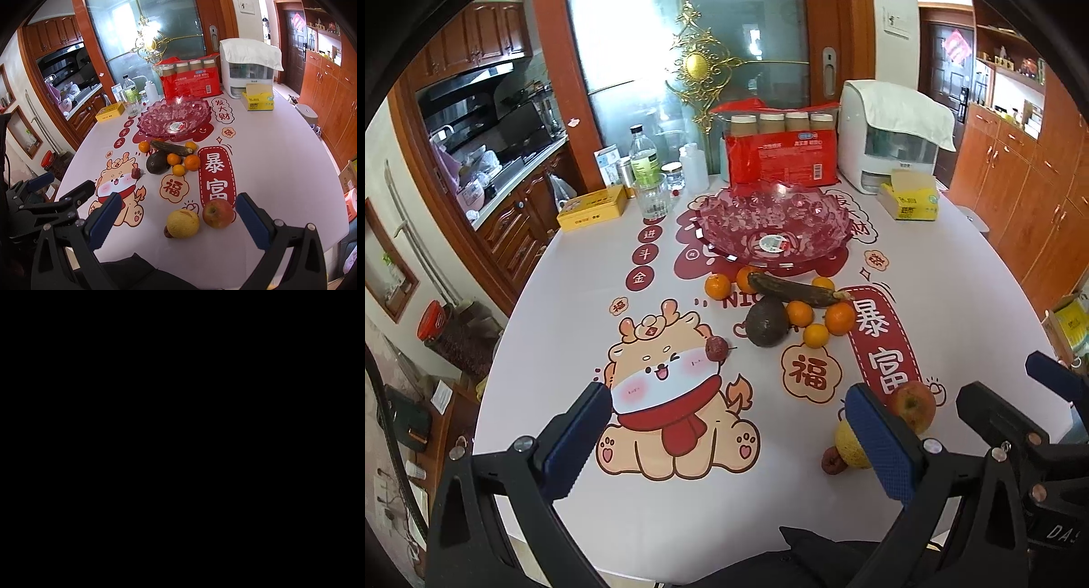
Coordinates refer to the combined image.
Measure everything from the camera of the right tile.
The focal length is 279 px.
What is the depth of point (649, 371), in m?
0.366
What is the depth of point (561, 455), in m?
0.067
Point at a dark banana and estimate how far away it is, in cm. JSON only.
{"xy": [792, 288], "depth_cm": 38.6}
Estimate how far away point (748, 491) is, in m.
0.257
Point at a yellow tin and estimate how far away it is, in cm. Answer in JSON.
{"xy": [593, 209], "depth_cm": 60.9}
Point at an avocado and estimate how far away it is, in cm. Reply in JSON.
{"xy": [765, 321], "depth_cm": 34.2}
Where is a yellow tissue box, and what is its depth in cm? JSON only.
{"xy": [911, 196], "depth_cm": 50.0}
